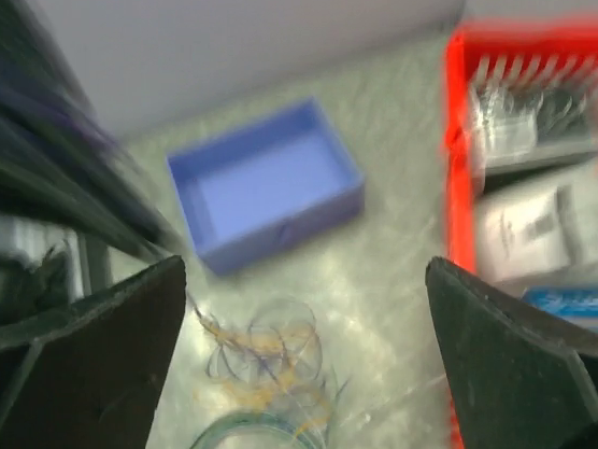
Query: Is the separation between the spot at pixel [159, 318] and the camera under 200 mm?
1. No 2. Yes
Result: 2
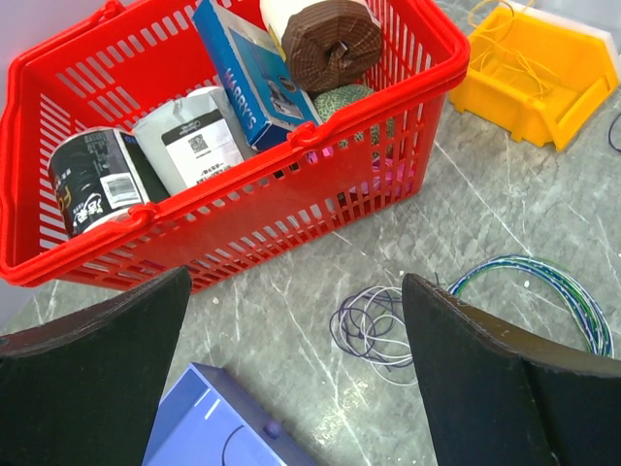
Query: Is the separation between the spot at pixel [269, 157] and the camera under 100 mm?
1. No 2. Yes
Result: 1
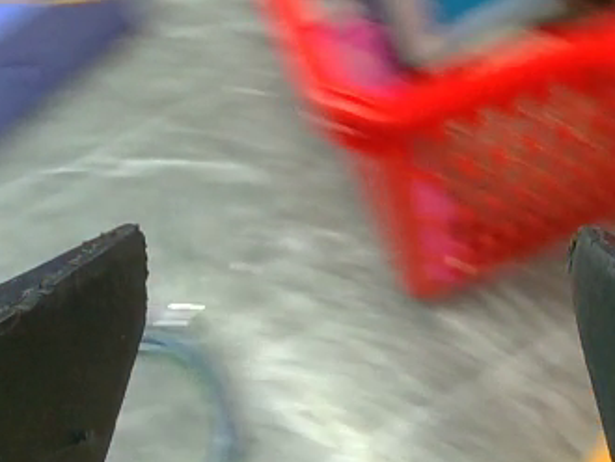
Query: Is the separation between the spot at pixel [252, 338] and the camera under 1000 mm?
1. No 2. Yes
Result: 2
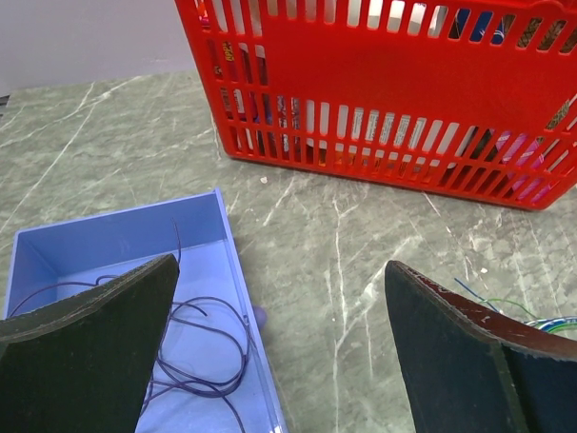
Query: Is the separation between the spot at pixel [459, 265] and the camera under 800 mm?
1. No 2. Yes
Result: 2
